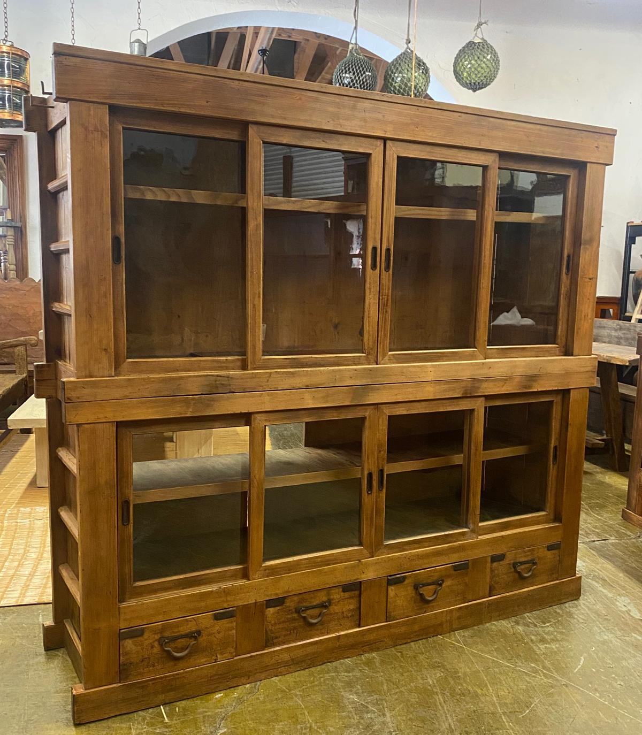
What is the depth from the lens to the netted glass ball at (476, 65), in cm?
352.5
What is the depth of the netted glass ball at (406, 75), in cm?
231.2
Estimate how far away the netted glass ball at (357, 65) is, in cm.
217.4
